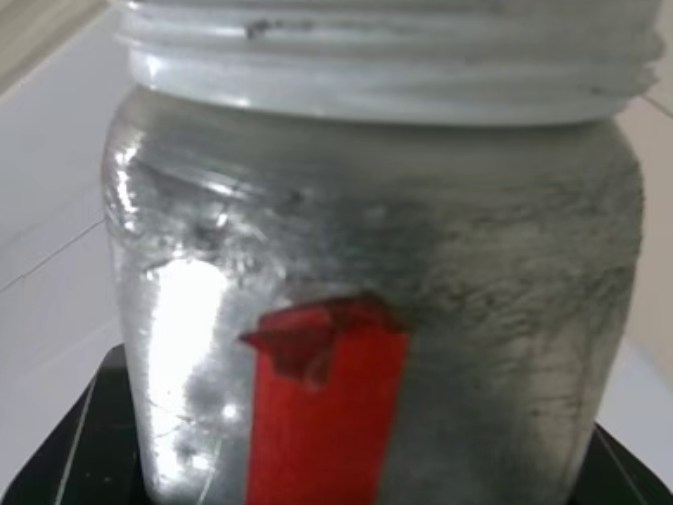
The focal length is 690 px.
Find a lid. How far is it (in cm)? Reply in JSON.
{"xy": [307, 37], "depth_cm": 5.2}
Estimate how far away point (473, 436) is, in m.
0.055
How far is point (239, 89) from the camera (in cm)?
5.5
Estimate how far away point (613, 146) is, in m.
0.058
